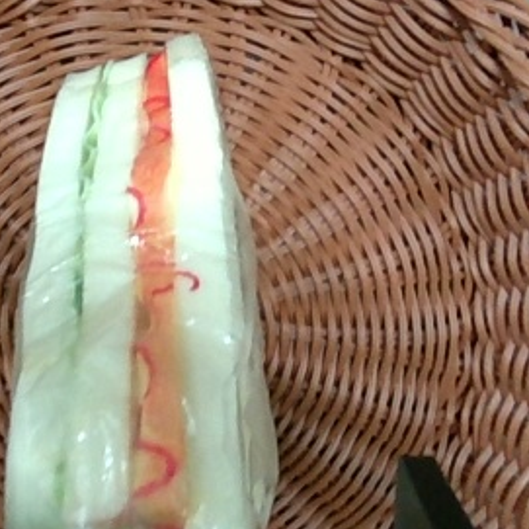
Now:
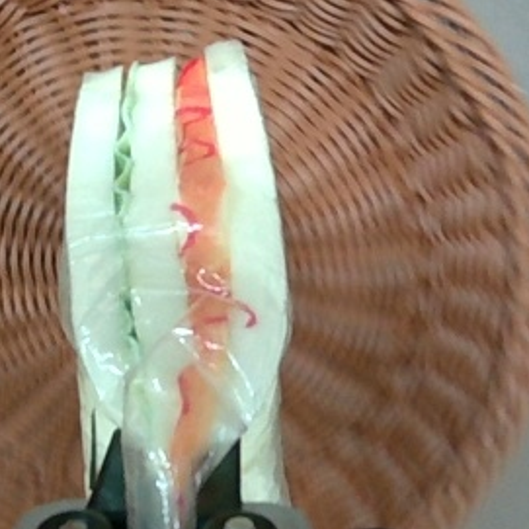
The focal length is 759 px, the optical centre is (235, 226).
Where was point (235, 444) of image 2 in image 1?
moved
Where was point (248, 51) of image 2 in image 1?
[256, 66]
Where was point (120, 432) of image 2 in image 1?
moved
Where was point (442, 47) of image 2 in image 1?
[499, 50]
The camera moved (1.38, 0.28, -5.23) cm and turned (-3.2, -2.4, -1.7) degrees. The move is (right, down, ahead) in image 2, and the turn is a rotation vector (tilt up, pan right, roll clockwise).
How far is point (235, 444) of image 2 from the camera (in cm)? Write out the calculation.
Same point in image 1: it moved, so can't triangulate
Depth ≈ 13.6 cm
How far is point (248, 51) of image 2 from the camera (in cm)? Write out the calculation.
Same point in image 1: (256, 66)
Lens distortion: small
With the camera's turn undone = (256, 66) rotated by (3.2, 2.4, 1.7) degrees = (294, 22)
Shift in x = 294 − 248 = 46 px
Pixels from centre = 294 − 235 = 59 px
Depth = (focal length × move right − pixels from centre × move ahead) / shift = (759 × 1.38 − 59 × (-5.23)) / 46 = (1047.42 − (-308.57)) / 46 = 1355.99 / 46 = 29.5 cm
